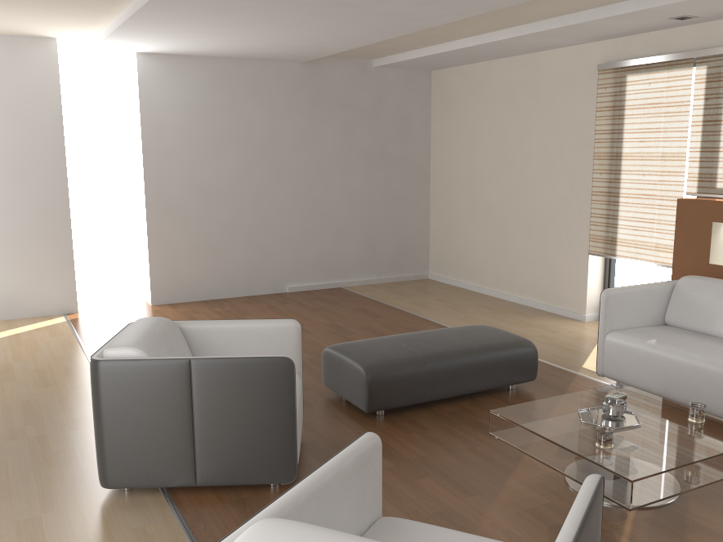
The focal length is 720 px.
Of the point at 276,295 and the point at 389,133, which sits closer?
the point at 276,295

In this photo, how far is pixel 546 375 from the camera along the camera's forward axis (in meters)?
5.09

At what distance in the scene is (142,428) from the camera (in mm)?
3255

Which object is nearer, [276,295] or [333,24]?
[333,24]

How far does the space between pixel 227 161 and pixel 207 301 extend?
1496 mm

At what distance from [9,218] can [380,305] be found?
3.61 metres

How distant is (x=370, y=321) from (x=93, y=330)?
8.14ft

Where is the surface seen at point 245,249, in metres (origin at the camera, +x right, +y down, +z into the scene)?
(-1.26, -0.23, 7.91)

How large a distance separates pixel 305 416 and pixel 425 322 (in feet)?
8.44

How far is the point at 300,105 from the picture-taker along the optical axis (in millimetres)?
7974

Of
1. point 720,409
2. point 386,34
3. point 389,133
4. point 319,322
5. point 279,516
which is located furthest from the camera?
point 389,133

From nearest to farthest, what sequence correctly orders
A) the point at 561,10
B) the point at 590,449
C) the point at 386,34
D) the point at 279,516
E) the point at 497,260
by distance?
the point at 279,516 → the point at 590,449 → the point at 561,10 → the point at 386,34 → the point at 497,260

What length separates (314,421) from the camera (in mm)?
4244

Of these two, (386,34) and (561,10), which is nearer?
(561,10)

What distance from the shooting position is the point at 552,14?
5536mm

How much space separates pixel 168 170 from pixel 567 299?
417cm

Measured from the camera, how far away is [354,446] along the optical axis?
88.1 inches

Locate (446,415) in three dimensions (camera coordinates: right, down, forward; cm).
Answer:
(51, 87, 433)

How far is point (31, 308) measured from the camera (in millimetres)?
7010

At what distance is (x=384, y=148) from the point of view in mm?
8523

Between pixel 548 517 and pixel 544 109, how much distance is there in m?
4.80

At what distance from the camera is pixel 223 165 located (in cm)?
767

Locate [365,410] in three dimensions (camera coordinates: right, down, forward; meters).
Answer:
(0.02, 0.82, 4.22)
